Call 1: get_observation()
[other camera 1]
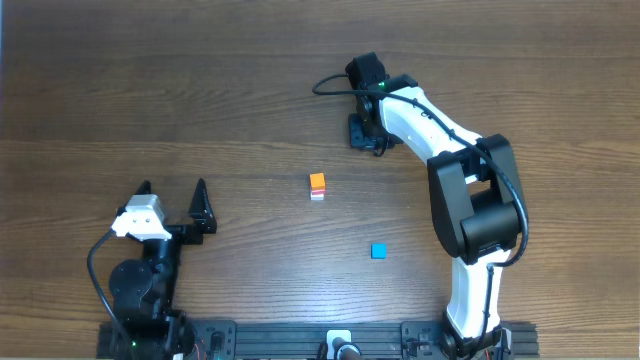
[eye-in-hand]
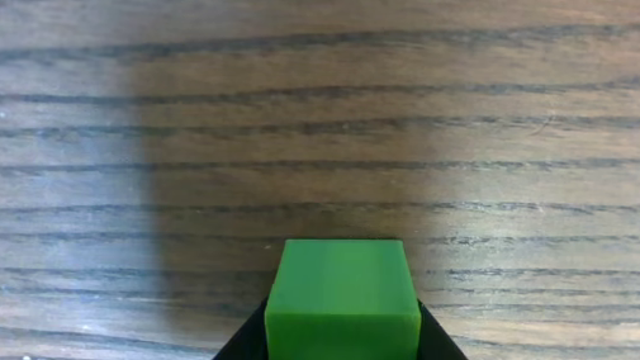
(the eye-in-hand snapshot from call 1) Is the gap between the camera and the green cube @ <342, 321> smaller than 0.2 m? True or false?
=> True.
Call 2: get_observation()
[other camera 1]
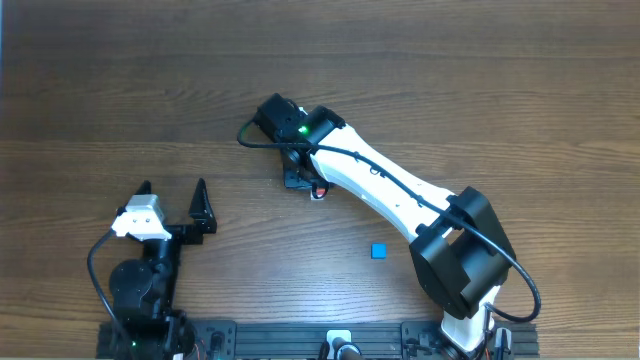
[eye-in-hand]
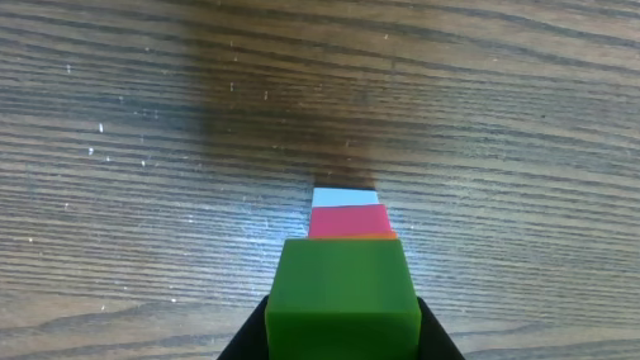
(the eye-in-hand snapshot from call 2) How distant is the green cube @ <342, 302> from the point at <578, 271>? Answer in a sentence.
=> It comes to 0.15 m.
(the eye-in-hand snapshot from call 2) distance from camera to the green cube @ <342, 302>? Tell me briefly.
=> Estimated at 0.07 m.
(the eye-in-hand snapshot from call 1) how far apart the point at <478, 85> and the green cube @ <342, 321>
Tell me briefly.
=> Around 0.05 m, point to point.
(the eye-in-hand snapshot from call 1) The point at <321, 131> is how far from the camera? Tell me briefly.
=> Depth: 0.09 m.
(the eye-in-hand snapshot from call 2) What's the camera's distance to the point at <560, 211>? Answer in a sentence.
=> The camera is 0.17 m from the point at <560, 211>.
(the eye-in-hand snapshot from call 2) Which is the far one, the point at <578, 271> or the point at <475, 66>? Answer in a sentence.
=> The point at <578, 271> is deeper.
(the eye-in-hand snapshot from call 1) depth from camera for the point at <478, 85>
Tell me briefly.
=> Approximately 0.08 m.
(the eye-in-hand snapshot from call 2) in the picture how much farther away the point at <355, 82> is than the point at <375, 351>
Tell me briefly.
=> Around 0.08 m, I think.
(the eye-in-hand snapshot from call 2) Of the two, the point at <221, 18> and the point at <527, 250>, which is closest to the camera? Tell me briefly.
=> The point at <221, 18>, by the look of it.
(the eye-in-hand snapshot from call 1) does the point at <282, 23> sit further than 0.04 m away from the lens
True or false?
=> True.
